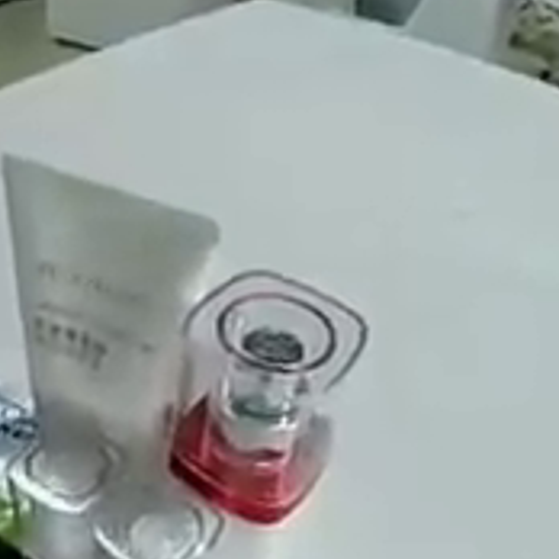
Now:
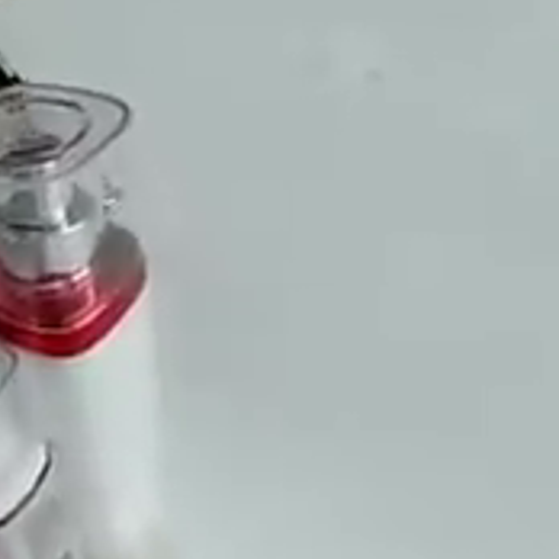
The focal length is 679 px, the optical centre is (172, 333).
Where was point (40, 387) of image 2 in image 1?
[232, 546]
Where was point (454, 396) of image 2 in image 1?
[517, 550]
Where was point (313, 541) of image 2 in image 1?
out of view
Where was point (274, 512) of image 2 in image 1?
out of view
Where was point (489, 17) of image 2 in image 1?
out of view
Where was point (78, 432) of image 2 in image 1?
out of view
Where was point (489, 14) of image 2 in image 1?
out of view
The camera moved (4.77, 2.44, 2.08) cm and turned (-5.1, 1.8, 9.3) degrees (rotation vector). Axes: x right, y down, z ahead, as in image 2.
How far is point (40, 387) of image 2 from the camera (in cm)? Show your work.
Match in image 1: (232, 546)
Lens distortion: too large to triangulate
Depth by eye ≈ 15.7 cm
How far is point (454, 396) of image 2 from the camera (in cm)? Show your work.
Match in image 1: (517, 550)
Lens distortion: too large to triangulate
Depth by eye ≈ 28.1 cm
